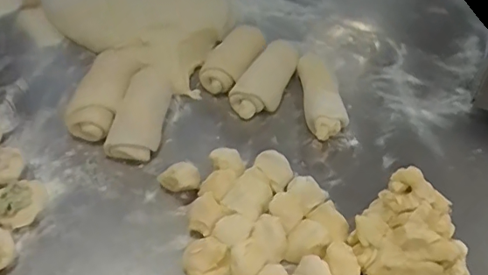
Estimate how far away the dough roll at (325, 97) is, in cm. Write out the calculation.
Endpoints: (306, 53), (332, 136)
Real size ≈ 12.0 cm
Apparent size = √((332 - 306)² + (136 - 53)²) = 87 px
Focal length ≈ 500 px
Depth = focal length × real size / apparent size = 500 × 12.0 / 87 = 69.0 cm
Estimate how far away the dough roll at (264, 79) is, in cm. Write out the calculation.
Endpoints: (295, 47), (239, 115)
Real size ≈ 12.7 cm
Apparent size = √((295 - 239)² + (115 - 47)²) = 88 px
Depth = focal length × real size / apparent size = 500 × 12.7 / 88 = 72.2 cm
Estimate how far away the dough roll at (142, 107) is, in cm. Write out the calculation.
Endpoints: (159, 67), (126, 158)
Real size ≈ 12.8 cm
Apparent size = √((159 - 126)² + (158 - 67)²) = 97 px
Depth = focal length × real size / apparent size = 500 × 12.8 / 97 = 66.0 cm
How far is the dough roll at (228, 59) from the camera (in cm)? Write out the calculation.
Endpoints: (257, 27), (204, 87)
Real size ≈ 12.0 cm
Apparent size = √((257 - 204)² + (87 - 27)²) = 80 px
Depth = focal length × real size / apparent size = 500 × 12.0 / 80 = 75.0 cm
